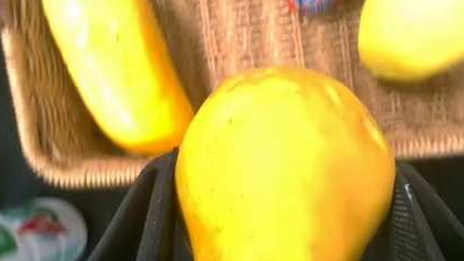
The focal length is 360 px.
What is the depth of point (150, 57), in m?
0.202
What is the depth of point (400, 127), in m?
0.233
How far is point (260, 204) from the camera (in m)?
0.087
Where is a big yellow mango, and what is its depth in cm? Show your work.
Position in the image: (109, 39)
Edges: (72, 79), (164, 42)
Size in pixels = sqrt((164 - 72)^2 + (79 - 42)^2) = 99 px
Actual size: about 5.8 cm
Distance = focal length * actual size / size in pixels = 360 * 5.8 / 99 = 21.1 cm
